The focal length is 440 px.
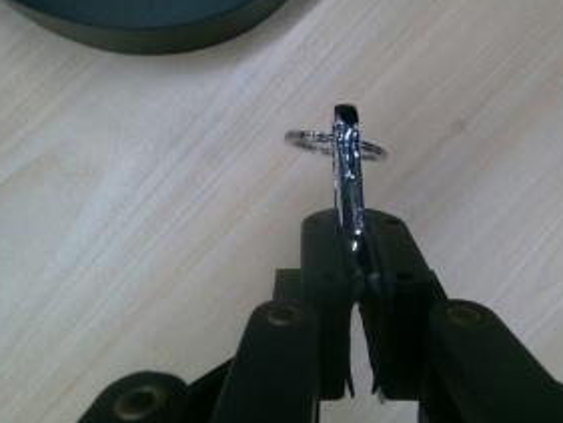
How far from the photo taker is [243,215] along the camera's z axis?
17.5 cm

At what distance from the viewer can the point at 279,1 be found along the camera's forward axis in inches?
6.40

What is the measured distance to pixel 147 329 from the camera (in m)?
0.176

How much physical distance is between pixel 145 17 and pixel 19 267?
105mm

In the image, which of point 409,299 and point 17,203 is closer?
point 409,299

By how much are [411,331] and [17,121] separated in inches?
6.23

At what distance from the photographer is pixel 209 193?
0.569 feet

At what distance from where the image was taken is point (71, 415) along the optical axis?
0.176 meters

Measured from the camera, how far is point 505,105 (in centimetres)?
18.1

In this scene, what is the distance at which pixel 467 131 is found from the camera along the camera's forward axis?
0.181 meters

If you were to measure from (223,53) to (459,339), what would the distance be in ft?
0.462

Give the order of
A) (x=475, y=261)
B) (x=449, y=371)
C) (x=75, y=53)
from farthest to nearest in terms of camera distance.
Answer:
(x=475, y=261)
(x=75, y=53)
(x=449, y=371)

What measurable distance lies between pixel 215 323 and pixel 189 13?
0.121m

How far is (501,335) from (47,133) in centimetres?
16.5

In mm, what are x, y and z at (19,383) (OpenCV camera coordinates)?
(-101, 67, 173)

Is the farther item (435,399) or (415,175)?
(415,175)

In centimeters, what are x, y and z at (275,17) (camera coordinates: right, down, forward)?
(-0.2, -7.5, 17.0)

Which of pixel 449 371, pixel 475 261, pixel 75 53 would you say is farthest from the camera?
pixel 475 261

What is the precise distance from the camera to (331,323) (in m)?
0.079

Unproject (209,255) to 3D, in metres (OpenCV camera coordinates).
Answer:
(-0.028, 0.018, 0.176)

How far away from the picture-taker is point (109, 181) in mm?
170

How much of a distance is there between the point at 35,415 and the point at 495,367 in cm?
18.1

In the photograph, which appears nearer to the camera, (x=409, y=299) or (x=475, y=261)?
(x=409, y=299)
